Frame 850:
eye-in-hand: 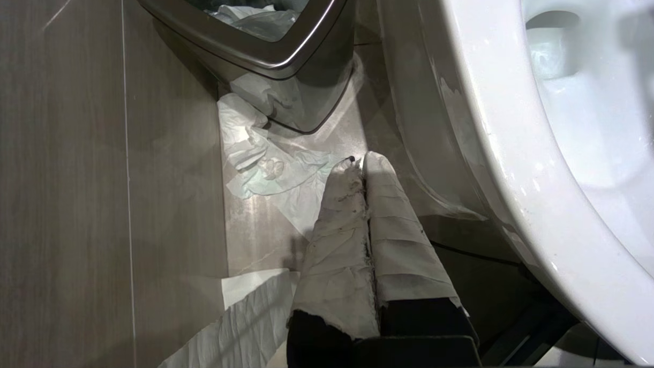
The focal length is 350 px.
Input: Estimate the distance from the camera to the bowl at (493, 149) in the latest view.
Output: 213 millimeters
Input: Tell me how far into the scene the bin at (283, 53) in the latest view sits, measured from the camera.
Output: 356 millimeters
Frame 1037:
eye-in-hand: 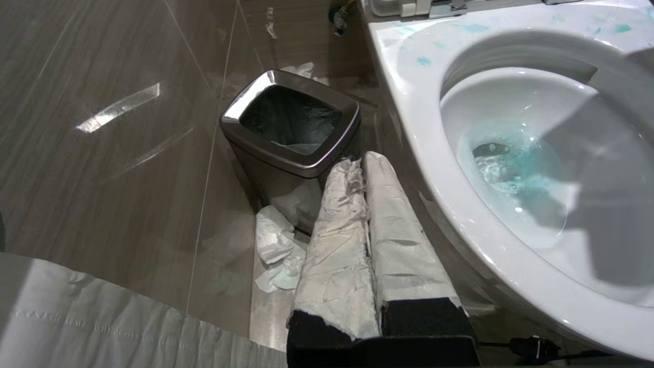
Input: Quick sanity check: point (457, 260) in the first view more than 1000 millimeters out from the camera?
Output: no
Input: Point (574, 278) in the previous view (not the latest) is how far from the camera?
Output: 198 millimeters
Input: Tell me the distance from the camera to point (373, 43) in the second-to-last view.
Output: 699 millimeters
